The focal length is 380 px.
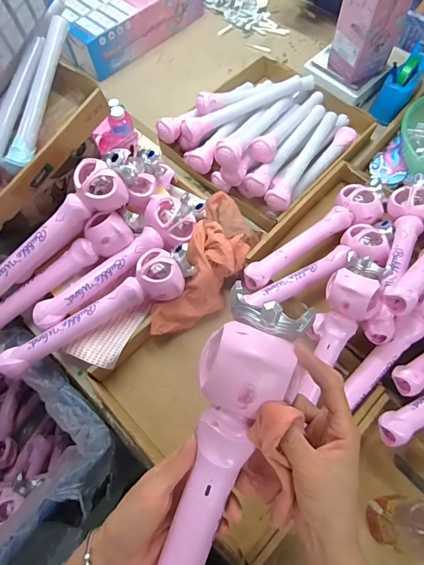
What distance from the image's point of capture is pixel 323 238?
740mm

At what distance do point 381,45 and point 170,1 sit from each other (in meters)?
0.593

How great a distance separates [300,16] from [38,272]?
3.481ft

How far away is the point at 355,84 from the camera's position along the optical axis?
35.43 inches

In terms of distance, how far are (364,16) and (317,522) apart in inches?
35.96

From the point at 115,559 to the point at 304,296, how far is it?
51.0 cm

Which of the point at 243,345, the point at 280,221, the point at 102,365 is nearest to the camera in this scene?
the point at 243,345

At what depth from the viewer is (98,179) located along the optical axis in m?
0.666

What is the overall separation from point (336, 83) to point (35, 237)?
0.770 m

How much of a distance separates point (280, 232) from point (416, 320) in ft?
0.991

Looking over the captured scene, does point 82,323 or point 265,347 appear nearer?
point 265,347

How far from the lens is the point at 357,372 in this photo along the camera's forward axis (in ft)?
2.106

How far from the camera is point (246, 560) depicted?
0.560 m

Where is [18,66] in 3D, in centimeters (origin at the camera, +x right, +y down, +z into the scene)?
(-34.1, -38.1, 67.4)

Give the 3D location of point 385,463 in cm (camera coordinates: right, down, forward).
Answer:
(29.0, 30.2, 63.7)

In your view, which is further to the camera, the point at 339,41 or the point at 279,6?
the point at 279,6

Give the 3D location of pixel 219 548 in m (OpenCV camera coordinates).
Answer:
(0.012, 0.399, 0.585)

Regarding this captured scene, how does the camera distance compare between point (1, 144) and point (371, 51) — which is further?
point (371, 51)

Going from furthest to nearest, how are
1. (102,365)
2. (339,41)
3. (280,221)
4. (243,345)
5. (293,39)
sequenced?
(293,39), (339,41), (280,221), (102,365), (243,345)

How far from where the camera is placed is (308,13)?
111.7 centimetres

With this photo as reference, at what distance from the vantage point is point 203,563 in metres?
0.317

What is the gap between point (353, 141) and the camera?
2.860 feet

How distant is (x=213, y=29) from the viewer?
111.1 cm
